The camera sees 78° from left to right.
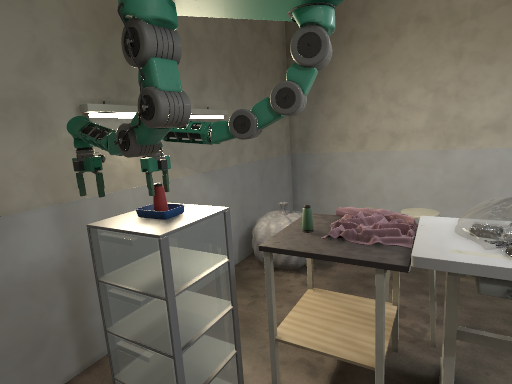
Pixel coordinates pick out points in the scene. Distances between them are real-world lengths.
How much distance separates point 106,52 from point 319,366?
2.00 m

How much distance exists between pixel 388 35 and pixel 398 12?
0.687 ft

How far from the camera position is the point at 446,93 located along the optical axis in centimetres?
300.2

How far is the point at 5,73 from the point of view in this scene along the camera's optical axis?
4.399ft

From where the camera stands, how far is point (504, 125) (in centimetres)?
283.4

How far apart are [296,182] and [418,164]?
4.462 ft

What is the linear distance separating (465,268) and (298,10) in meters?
0.92

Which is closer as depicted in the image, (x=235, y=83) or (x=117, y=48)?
(x=117, y=48)

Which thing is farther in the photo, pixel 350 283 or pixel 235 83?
pixel 235 83

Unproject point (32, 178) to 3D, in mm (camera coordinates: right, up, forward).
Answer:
(-1015, 61, 1445)

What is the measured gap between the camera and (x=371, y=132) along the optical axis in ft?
11.15

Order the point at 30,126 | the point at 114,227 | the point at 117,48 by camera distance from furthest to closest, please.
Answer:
the point at 117,48
the point at 30,126
the point at 114,227

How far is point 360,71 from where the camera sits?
10.952 feet

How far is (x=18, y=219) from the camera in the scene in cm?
139.9

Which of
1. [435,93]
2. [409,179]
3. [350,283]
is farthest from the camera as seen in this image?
[409,179]

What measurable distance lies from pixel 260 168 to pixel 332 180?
0.96 m

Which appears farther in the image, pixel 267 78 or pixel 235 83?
pixel 267 78

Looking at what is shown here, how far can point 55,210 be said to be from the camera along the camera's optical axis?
153.3 centimetres

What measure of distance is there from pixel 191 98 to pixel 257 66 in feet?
3.58

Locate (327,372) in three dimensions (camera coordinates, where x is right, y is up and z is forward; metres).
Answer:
(0.351, -0.887, 1.563)

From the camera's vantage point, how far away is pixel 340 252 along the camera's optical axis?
1.23 metres

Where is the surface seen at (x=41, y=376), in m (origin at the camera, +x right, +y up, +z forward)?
(-1.015, -0.873, 1.505)

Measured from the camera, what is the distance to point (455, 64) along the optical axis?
9.598 feet
